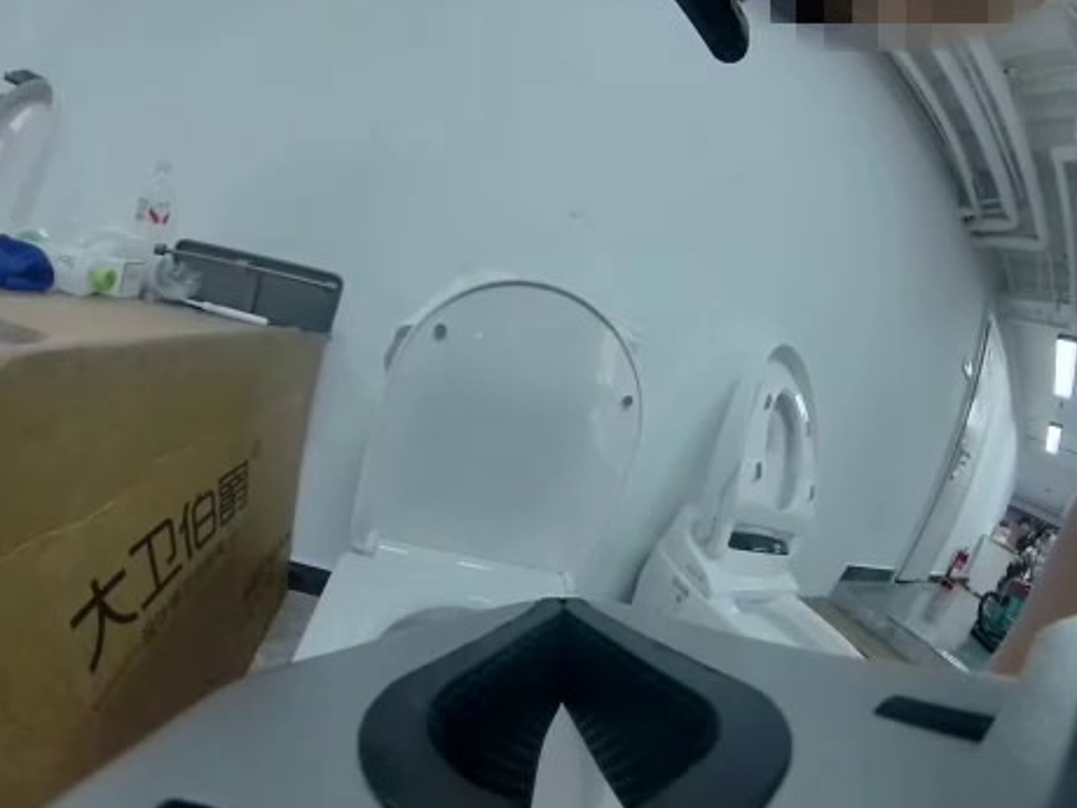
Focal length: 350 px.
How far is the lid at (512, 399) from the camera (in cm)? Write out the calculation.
Real size: about 38.2 cm
Endpoints: (477, 557), (538, 285)
Size in pixels = sqrt((538 - 477)^2 + (557 - 285)^2) = 279 px
Depth = focal length * real size / size in pixels = 350 * 38.2 / 279 = 47.9 cm
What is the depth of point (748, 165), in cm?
76.1
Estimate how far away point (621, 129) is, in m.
0.662
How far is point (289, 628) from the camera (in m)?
0.604
